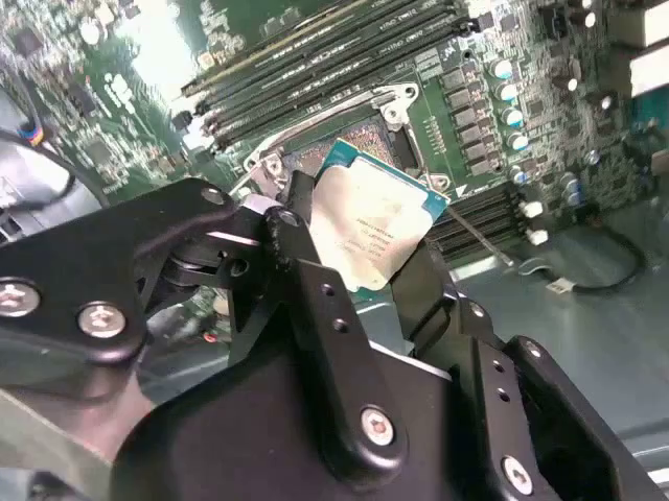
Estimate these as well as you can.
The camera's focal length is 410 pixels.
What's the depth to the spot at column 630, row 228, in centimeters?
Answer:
It's roughly 24 cm from the lens.
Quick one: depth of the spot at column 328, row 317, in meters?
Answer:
The spot at column 328, row 317 sits about 0.08 m away.
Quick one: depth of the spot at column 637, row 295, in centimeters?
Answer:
The spot at column 637, row 295 sits about 21 cm away.
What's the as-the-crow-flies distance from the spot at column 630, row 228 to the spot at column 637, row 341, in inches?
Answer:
They're about 3 in apart.
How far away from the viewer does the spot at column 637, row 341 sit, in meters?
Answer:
About 0.19 m.
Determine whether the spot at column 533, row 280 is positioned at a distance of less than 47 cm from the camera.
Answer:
yep
